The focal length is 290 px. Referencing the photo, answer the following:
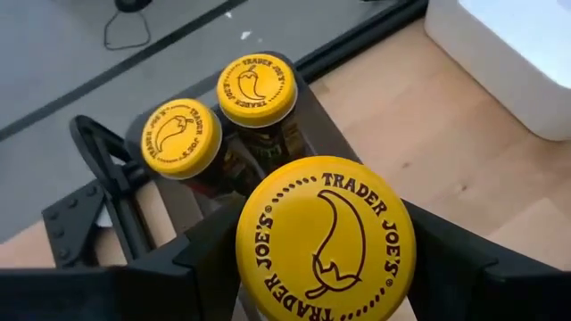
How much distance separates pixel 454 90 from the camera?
0.28 meters

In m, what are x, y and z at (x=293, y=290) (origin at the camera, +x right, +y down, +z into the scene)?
(0.001, 0.031, 0.070)

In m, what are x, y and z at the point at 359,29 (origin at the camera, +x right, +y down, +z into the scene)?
(0.073, -0.136, 0.292)

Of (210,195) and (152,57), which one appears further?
(152,57)

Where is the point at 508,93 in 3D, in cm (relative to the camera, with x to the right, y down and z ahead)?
(19.5, -6.2, 25.2)

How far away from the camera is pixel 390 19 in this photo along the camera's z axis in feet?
0.98

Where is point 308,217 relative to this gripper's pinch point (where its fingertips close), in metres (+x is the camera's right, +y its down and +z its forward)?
(-0.005, -0.006, -0.036)

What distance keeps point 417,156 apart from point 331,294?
22.5 centimetres

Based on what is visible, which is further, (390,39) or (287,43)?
(287,43)

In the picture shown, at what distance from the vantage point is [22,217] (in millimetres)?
1221

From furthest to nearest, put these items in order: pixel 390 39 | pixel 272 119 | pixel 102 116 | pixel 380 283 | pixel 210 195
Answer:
pixel 102 116 > pixel 390 39 > pixel 210 195 > pixel 272 119 > pixel 380 283

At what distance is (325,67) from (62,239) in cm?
29.1

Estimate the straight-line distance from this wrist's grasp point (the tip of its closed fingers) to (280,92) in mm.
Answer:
88

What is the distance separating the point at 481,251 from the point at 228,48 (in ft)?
4.89

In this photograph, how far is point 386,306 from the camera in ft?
0.23

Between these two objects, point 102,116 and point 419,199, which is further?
point 102,116

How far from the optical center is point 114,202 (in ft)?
0.86

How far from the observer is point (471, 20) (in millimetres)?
243

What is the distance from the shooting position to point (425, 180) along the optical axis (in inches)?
10.04

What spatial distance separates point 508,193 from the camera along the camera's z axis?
0.24m

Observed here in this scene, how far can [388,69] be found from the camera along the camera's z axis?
296mm

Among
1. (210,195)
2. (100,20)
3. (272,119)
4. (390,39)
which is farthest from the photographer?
(100,20)

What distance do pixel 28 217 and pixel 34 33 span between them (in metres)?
1.09

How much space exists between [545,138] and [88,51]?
1.89 meters

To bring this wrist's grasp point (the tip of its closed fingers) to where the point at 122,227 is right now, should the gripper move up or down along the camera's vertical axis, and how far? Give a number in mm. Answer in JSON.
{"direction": "down", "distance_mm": 37}

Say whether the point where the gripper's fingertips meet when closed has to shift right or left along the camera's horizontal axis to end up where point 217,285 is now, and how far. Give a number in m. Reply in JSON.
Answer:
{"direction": "left", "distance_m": 0.028}

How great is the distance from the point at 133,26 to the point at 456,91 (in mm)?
1727
